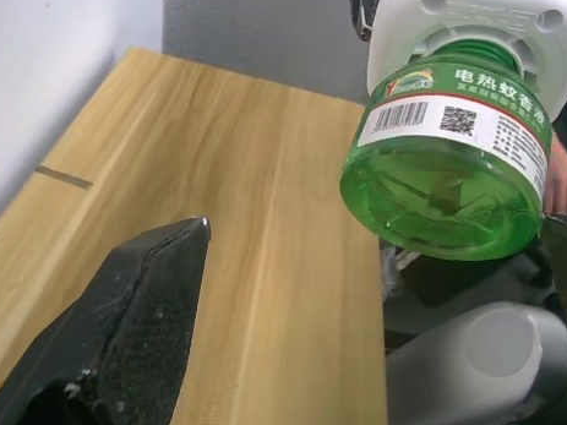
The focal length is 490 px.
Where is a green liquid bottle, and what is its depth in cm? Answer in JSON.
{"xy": [443, 178], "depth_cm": 9.4}
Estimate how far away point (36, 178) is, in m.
0.379
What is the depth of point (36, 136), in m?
0.403
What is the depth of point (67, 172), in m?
0.391
